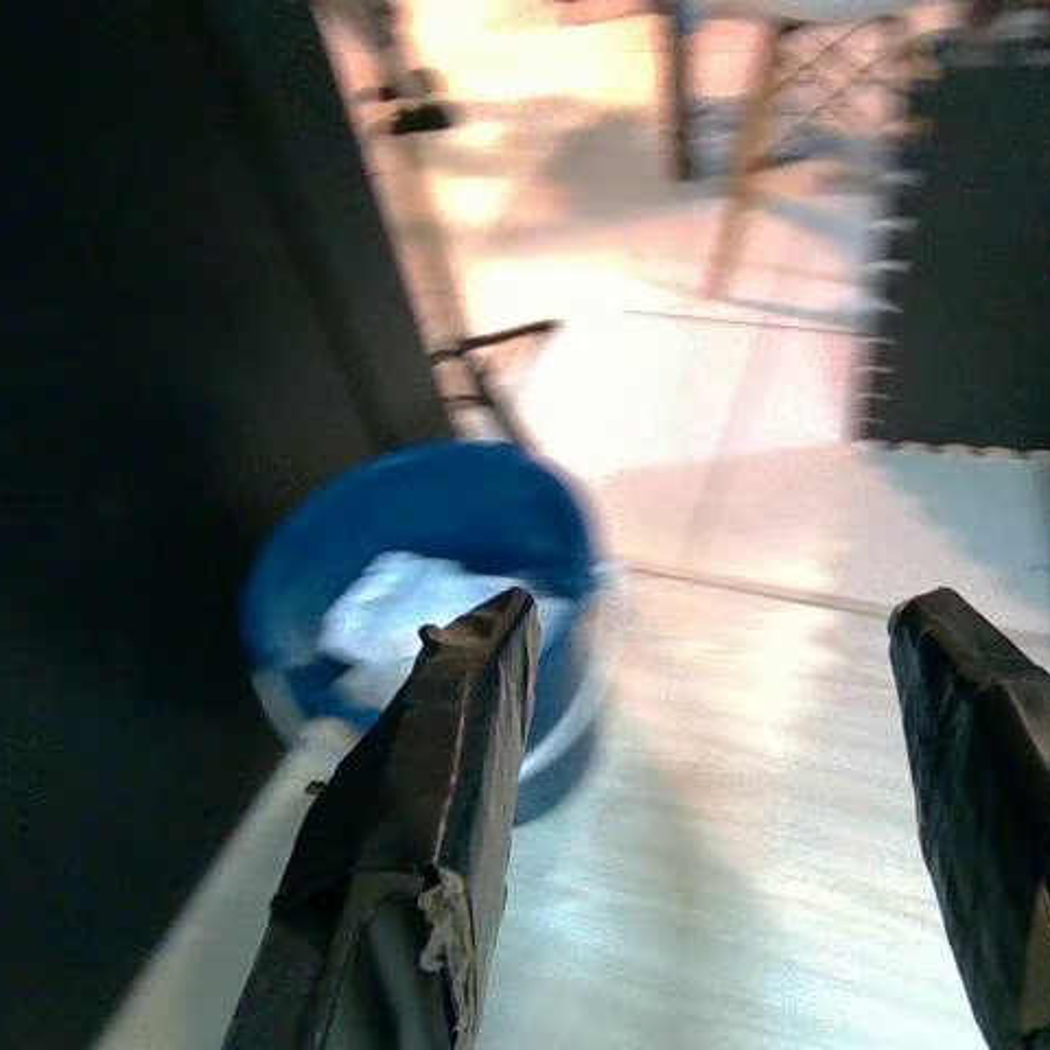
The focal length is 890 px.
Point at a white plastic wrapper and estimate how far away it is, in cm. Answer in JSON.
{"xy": [401, 591], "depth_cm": 85.6}
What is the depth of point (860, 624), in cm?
95.9
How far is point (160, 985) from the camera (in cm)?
78.6
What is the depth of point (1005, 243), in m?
0.82
